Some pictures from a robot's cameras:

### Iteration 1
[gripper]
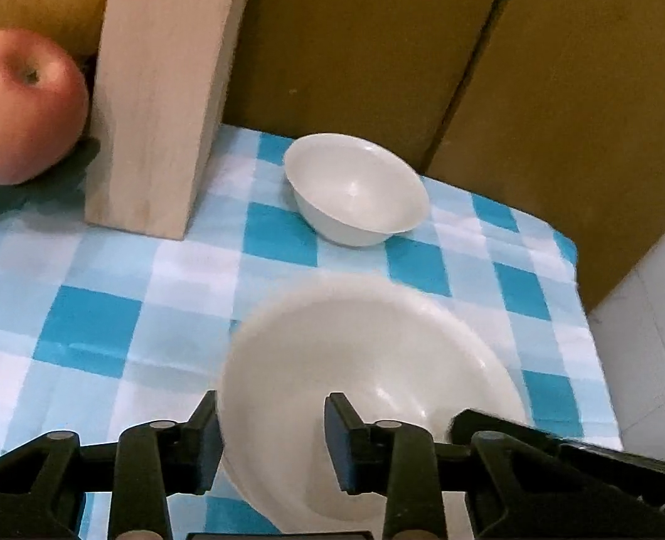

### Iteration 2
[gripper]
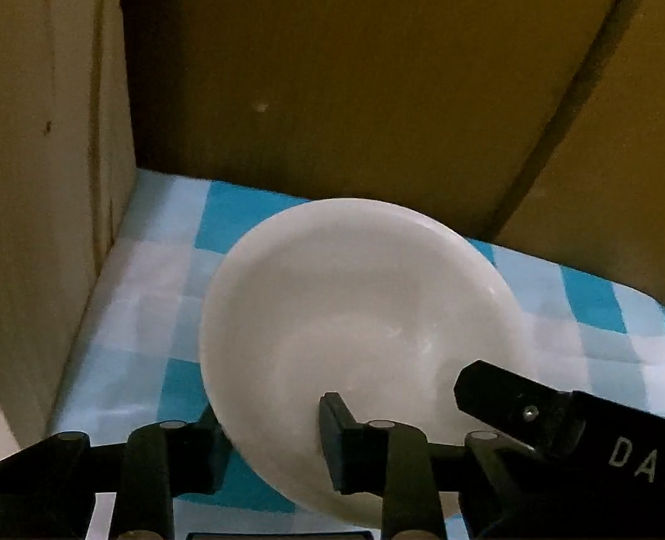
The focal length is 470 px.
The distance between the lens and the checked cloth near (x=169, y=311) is 185mm.
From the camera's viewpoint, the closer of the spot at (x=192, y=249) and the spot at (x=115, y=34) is the spot at (x=115, y=34).
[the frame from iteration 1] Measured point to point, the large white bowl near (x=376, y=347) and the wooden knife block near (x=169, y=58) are 191mm apart.
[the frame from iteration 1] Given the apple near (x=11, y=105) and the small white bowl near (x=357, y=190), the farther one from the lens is the small white bowl.
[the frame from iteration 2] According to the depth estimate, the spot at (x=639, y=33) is 164mm from the camera.
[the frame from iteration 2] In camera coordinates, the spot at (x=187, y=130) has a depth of 219mm.
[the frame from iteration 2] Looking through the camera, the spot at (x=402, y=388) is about 171mm away.
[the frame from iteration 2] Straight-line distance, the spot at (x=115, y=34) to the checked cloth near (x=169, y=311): 112mm.
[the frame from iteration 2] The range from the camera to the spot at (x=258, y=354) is 153mm.
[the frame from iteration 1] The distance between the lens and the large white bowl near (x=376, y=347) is 185mm.
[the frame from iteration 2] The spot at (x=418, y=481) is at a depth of 78mm.
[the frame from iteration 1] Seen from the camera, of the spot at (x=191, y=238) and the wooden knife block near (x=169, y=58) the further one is the spot at (x=191, y=238).
